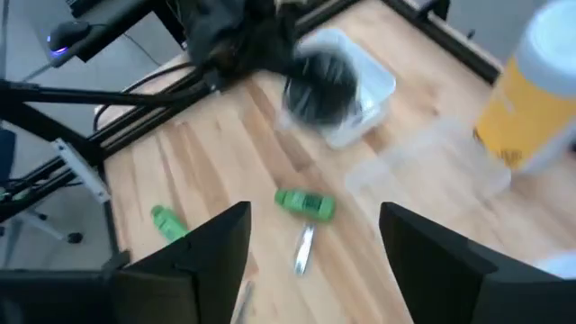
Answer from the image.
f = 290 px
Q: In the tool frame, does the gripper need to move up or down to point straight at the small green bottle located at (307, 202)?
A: down
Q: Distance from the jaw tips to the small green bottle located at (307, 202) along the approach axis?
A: ~318 mm
